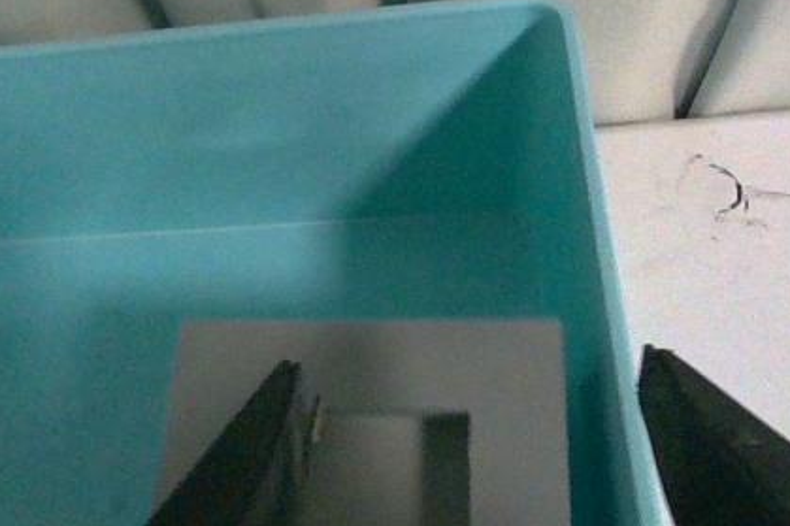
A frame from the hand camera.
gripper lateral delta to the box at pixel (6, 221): 169 mm left
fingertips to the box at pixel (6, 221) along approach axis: 200 mm
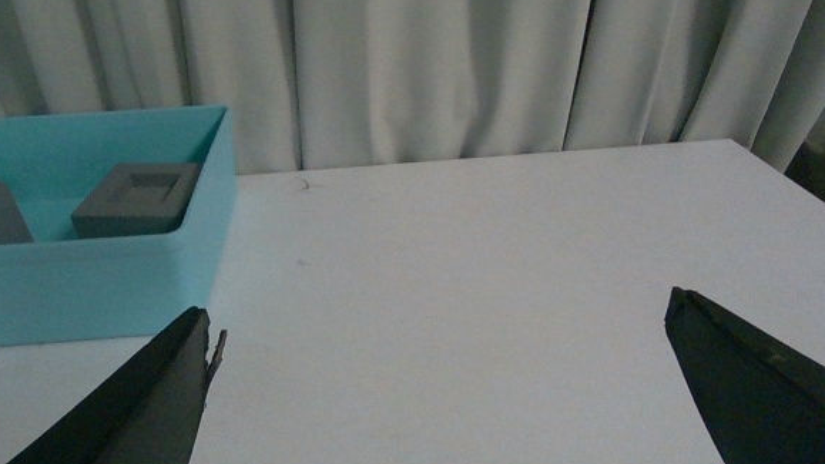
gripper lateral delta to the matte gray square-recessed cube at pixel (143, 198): 205 mm left
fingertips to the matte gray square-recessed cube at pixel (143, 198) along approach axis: 342 mm
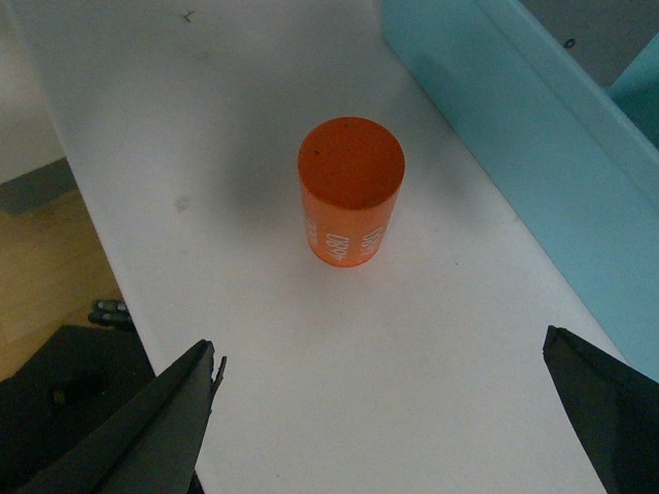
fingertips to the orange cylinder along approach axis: 92 mm
